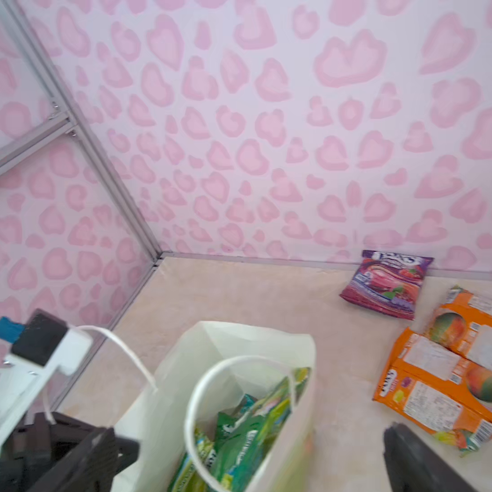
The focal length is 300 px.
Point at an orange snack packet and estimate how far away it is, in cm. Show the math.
Pixel: (441, 390)
Edge pixels: (424, 430), (462, 357)
Size in pixels = √((462 - 424)² + (430 - 357)²) = 82 px
Physical size ≈ 11.9 cm
Distance = focal length × physical size / size in pixels = 300 × 11.9 / 82 = 43.5 cm
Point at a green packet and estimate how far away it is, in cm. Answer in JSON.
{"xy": [243, 450], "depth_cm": 30.6}
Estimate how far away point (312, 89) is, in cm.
48.8
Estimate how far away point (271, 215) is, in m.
0.692
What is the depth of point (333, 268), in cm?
68.3
